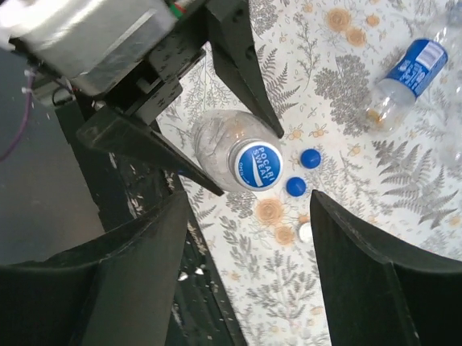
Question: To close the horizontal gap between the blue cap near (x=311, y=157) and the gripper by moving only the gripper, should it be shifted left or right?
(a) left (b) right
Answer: (b) right

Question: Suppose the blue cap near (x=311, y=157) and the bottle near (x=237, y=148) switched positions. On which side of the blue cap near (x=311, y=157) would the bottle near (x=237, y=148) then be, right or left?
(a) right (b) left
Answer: (a) right

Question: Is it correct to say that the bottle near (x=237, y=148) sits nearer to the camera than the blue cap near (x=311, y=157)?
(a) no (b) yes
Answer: (b) yes

